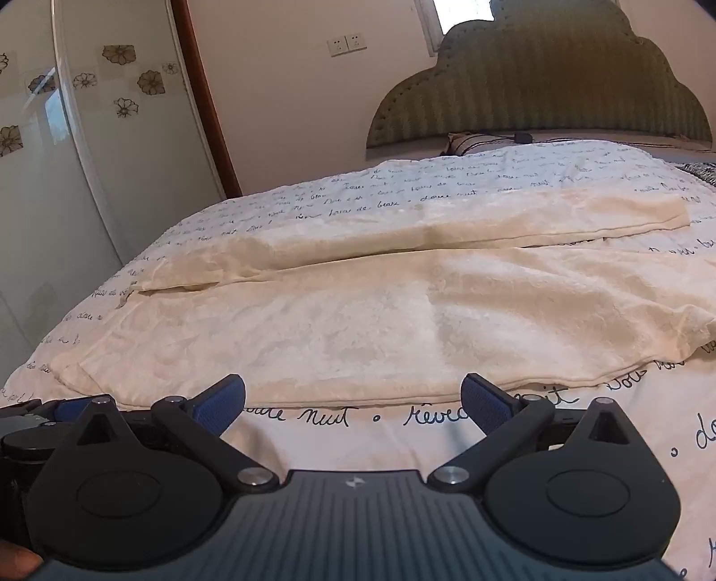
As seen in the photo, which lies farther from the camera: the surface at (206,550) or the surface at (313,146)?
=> the surface at (313,146)
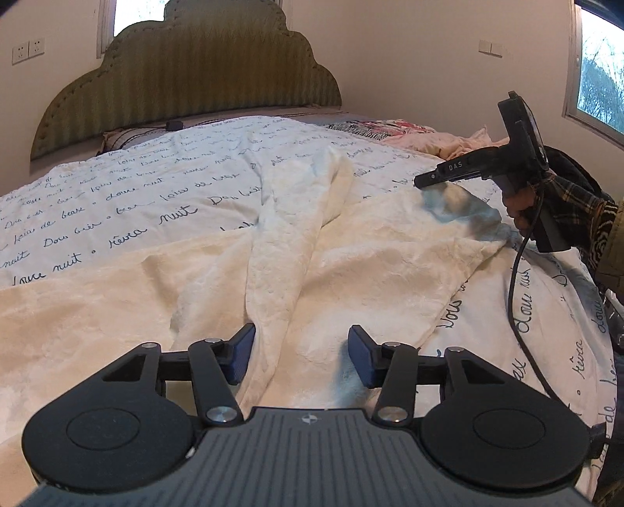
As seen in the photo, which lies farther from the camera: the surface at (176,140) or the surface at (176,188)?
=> the surface at (176,140)
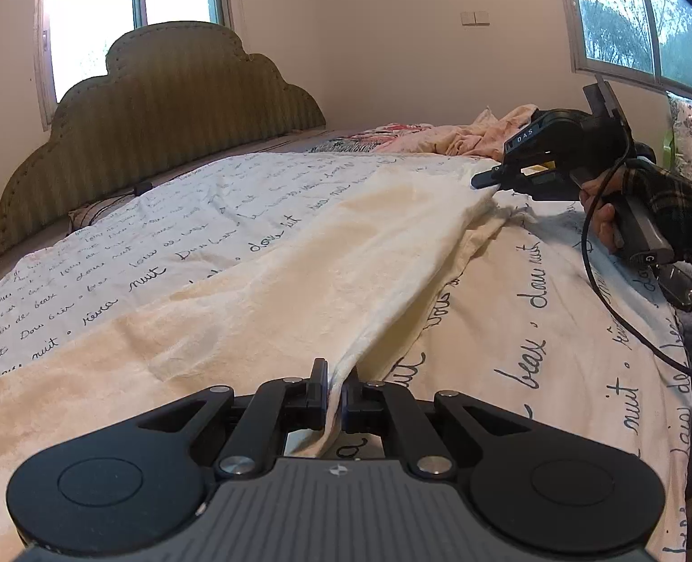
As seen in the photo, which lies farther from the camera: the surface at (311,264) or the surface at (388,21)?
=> the surface at (388,21)
